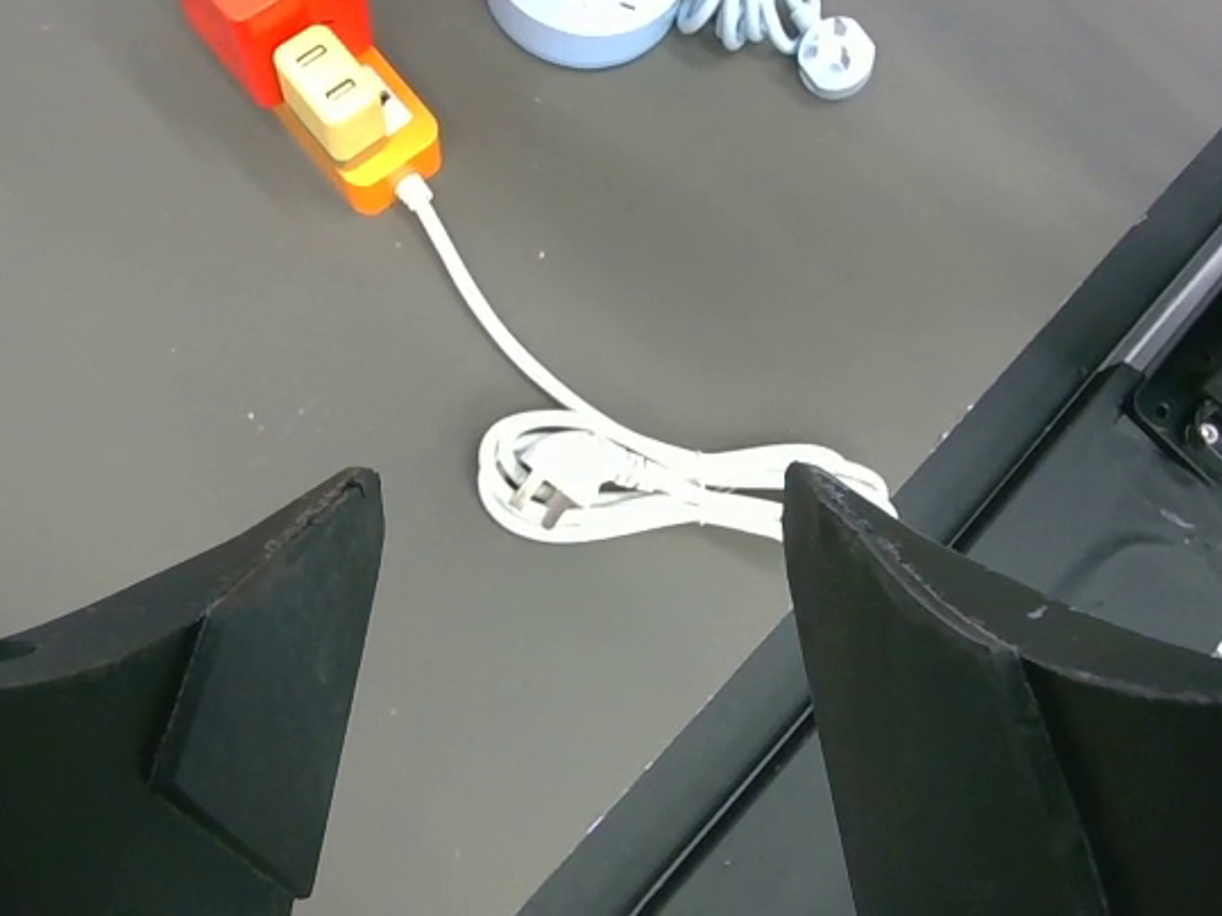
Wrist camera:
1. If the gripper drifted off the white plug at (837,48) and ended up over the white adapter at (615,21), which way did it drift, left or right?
left
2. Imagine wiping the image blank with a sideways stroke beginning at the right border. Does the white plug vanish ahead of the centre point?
yes
